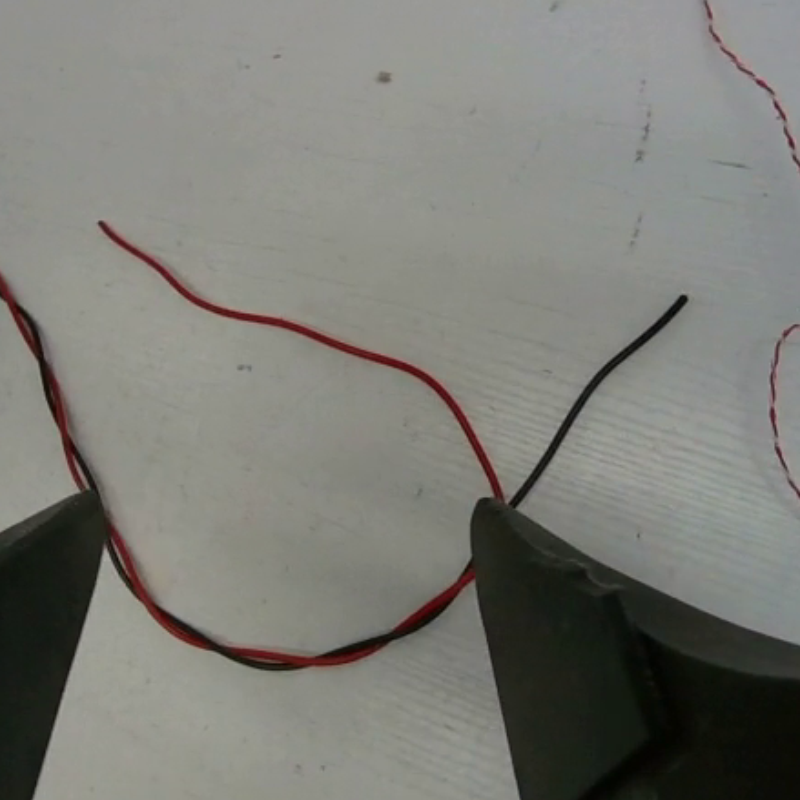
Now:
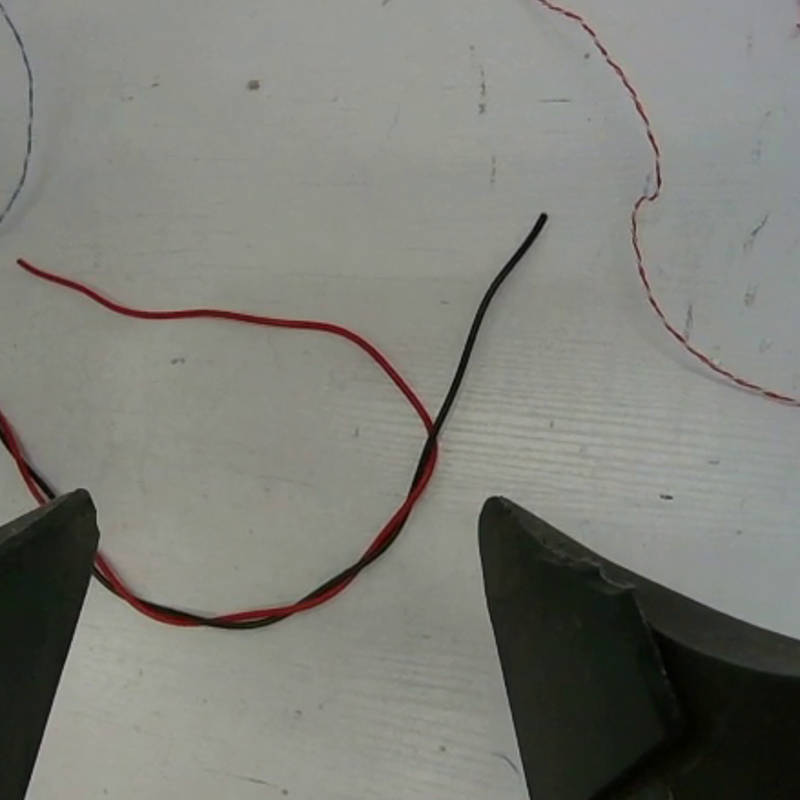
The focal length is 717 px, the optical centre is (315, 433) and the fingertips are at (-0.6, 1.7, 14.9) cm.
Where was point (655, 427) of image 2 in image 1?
[757, 568]
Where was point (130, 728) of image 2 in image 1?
[127, 733]
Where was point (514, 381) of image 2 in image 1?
[607, 478]
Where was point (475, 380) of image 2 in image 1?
[563, 466]
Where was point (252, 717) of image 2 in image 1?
[250, 757]
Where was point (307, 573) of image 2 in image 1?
[336, 627]
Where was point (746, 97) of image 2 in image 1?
out of view
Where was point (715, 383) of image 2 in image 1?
out of view
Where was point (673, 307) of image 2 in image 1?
out of view
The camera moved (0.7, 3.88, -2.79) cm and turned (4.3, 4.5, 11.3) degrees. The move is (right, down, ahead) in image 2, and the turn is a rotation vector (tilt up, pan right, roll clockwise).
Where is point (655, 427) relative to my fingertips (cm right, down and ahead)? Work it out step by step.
Match in image 1: (757, 568)
Lens distortion: small
With the camera's turn undone = (757, 568) rotated by (-4.3, -4.5, -11.3) degrees = (710, 535)
Shift in y = 535 - 427 = 108 px
Pixels from centre = 535 - 433 = 102 px
Depth = (focal length * move down - pixels from centre * move ahead) / shift = (717 * 3.88 - 102 * (-2.79)) / 108 = (2781.96 - (-284.58)) / 108 = 3066.54 / 108 = 28.4 cm
Right of the camera = (x - centre x) * depth / focal length = (655 - 315) * 28.4 / 717 = 13.5 cm
Down from the camera = (y - centre y) * depth / focal length = (427 - 433) * 28.4 / 717 = -0.2 cm
Offset = (right, down, depth) - fingertips = (13.5, -0.2, 28.4) - (-0.6, 1.7, 14.9) = (14.1, -1.9, 13.5) cm
Is that point where the fingertips would close? no
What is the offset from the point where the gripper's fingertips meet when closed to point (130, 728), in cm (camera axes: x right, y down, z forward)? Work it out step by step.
Match in image 1: (127, 733)
Lens distortion: small
With the camera's turn undone = (127, 733) rotated by (-4.3, -4.5, -11.3) degrees = (130, 845)
Shift in y = 845 - 728 = 117 px
Pixels from centre = 845 - 433 = 412 px
Depth = (focal length * move down - pixels from centre * move ahead) / shift = (717 * 3.88 - 412 * (-2.79)) / 117 = (2781.96 - (-1149.48)) / 117 = 3931.44 / 117 = 33.6 cm
Right of the camera ~ -8.8 cm
Down from the camera ~ 13.9 cm
Offset = (right, down, depth) - fingertips = (-8.8, 13.9, 33.6) - (-0.6, 1.7, 14.9) = (-8.2, 12.2, 18.7) cm
Is that point where the fingertips would close? no
